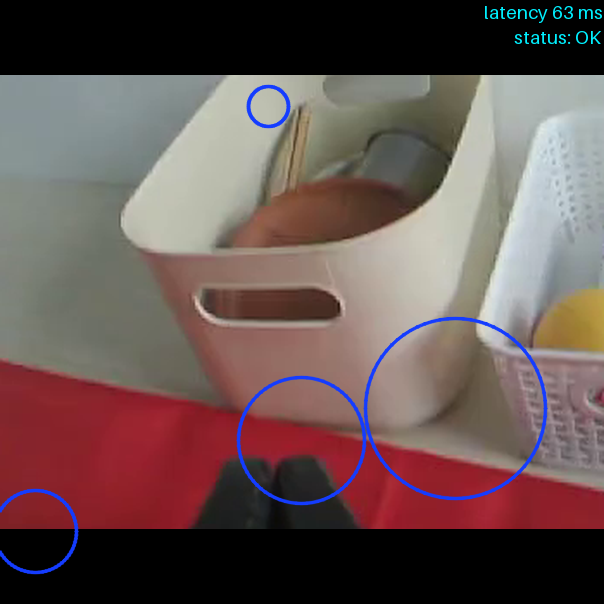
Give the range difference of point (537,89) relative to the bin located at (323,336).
About 12.3 centimeters
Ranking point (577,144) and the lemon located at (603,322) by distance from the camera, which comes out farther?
Point (577,144)
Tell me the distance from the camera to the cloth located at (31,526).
About 47.5 centimeters
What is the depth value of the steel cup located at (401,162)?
About 53.8 centimeters
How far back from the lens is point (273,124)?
About 59.1 centimeters
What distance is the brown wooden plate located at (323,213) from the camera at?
About 51.7 centimeters
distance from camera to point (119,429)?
About 51.8 centimeters
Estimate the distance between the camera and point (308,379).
About 45.6 centimeters
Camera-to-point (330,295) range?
About 43.3 centimeters
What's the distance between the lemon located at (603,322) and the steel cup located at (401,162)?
About 18.8 centimeters
